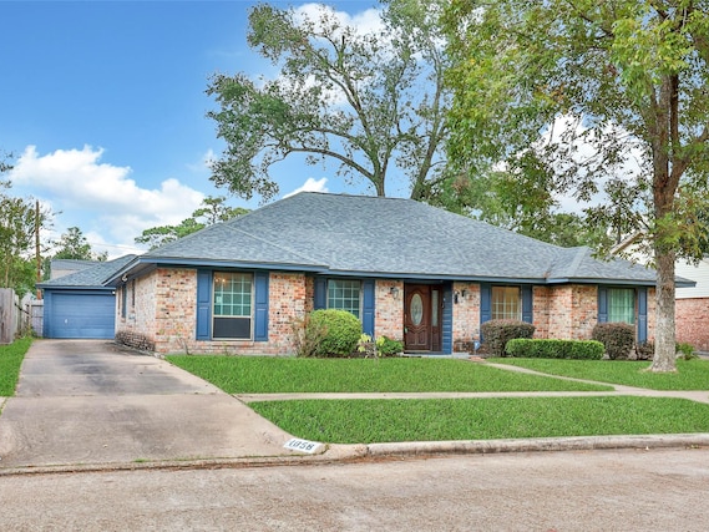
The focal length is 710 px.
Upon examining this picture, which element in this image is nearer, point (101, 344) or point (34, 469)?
point (34, 469)

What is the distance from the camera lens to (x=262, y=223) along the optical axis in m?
23.8

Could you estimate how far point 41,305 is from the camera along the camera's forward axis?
112ft

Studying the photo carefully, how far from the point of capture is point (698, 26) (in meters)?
15.9

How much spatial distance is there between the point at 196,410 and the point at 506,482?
4.89 meters

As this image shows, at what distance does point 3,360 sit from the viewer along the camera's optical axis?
16389mm

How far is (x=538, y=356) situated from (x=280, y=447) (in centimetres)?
1498

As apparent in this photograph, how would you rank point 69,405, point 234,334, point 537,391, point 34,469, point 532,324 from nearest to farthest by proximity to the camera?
point 34,469, point 69,405, point 537,391, point 234,334, point 532,324

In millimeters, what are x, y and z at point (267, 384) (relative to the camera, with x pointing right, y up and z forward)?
(-1556, -2112, 12717)

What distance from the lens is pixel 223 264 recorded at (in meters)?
19.4

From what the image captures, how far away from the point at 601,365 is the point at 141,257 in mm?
12647

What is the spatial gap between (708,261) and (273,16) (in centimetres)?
2332

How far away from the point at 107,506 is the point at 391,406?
5.49 m

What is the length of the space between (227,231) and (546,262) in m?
11.3

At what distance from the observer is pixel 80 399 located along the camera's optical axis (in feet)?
35.0

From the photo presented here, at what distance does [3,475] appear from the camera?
22.5 feet

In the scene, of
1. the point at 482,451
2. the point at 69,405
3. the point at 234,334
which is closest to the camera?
the point at 482,451

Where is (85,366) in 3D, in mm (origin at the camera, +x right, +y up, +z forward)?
(-5898, -2212, 15673)

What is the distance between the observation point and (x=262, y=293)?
20.1 metres

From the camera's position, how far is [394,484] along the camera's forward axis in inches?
264

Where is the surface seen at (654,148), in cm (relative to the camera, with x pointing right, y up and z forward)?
(760, 296, 1790)

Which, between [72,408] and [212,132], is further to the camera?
[212,132]

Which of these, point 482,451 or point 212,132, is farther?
point 212,132
